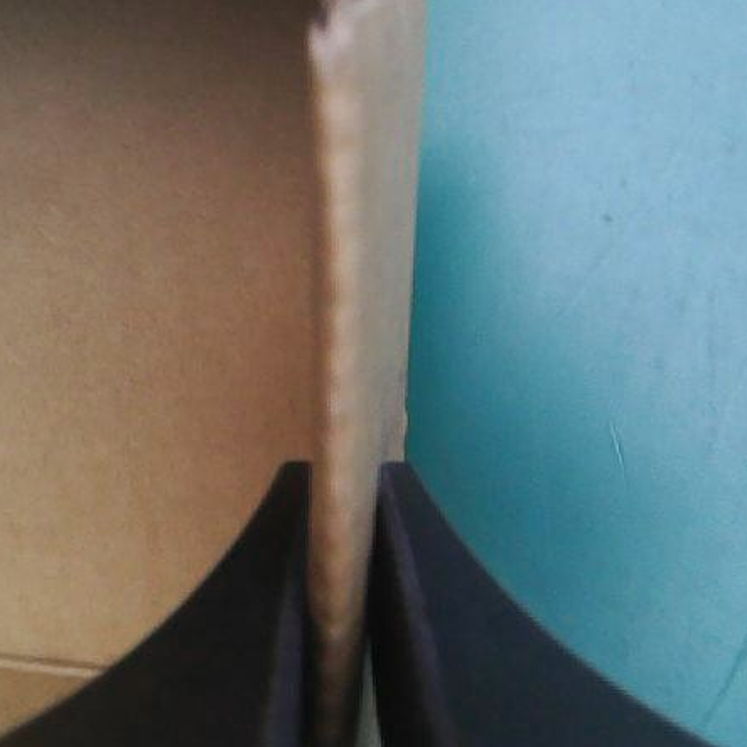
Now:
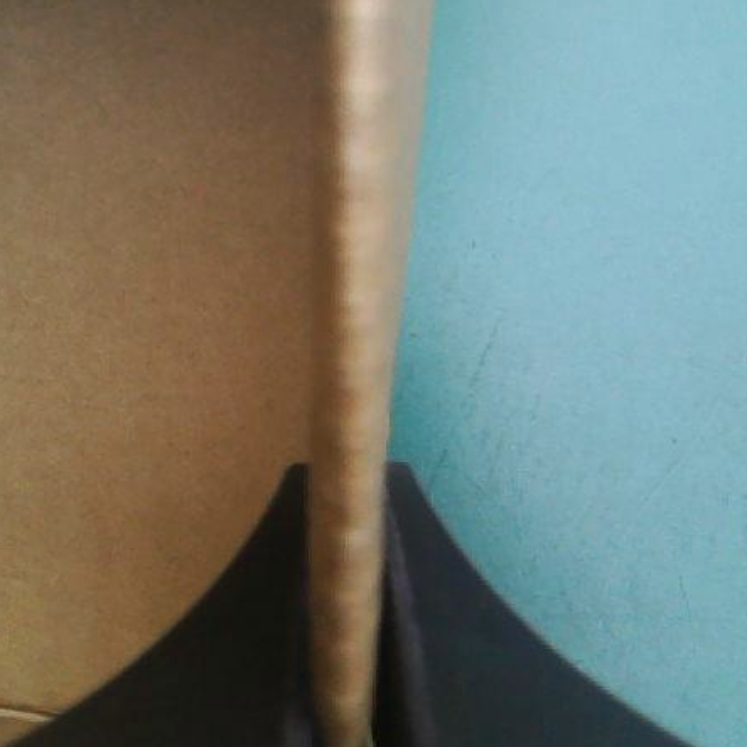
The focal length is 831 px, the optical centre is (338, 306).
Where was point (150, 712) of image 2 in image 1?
on the gripper
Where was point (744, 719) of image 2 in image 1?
[652, 615]
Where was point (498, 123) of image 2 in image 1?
out of view
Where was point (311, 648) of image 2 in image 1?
on the gripper
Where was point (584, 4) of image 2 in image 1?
out of view
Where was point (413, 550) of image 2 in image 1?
on the gripper
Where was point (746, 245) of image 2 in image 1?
out of view
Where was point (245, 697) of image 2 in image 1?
on the gripper
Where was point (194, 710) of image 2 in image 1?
on the gripper
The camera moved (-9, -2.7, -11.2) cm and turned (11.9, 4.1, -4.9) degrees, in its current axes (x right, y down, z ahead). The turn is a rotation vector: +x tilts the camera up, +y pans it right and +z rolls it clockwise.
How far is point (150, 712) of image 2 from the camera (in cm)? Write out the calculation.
Match in image 1: it moves with the camera, so can't triangulate
Depth by eye ≈ 6.3 cm
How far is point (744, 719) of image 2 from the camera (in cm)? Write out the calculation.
Match in image 1: (652, 615)
Lens distortion: small
With the camera's turn undone = (652, 615) rotated by (-11.9, -4.1, 4.9) degrees = (579, 847)
Disparity in x = 579 − 744 = -165 px
Pixels from centre = 579 − 338 = 241 px
Depth = (focal length × move right − pixels from centre × move ahead) ÷ disparity = (831 × (-9) − 241 × (-11.2)) ÷ (-165) = (-7479 − (-2699.2)) ÷ (-165) = -4779.8 ÷ (-165) = 29.0 cm
